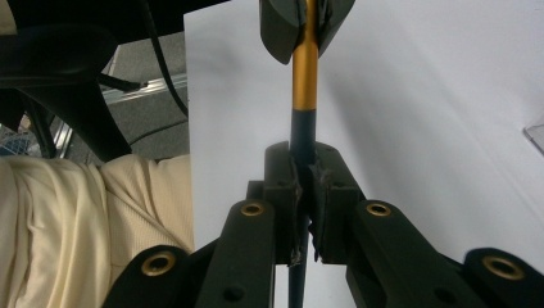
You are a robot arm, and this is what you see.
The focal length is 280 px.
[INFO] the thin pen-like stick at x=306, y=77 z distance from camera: 8.5 centimetres
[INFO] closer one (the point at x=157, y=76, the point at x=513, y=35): the point at x=513, y=35
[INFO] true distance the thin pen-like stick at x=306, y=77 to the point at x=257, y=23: 36.2 centimetres
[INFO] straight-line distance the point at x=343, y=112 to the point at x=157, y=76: 140.2 centimetres
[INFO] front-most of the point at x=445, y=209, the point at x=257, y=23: the point at x=445, y=209
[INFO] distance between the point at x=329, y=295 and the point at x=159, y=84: 143.0 centimetres
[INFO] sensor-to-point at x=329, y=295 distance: 20.4 centimetres
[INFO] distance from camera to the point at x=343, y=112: 29.3 centimetres
